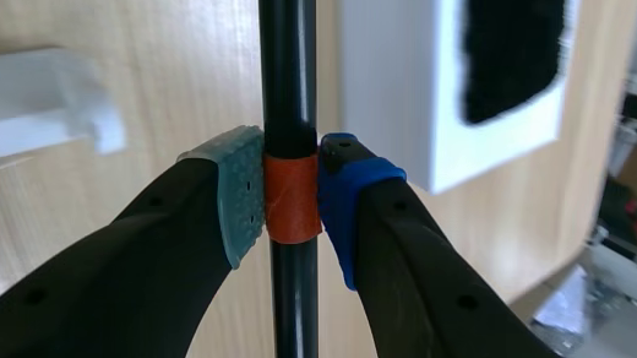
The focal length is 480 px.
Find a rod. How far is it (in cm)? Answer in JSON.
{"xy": [283, 27], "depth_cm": 10.8}
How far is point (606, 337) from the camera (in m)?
2.134
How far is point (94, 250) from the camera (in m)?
0.070
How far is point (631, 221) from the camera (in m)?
2.062
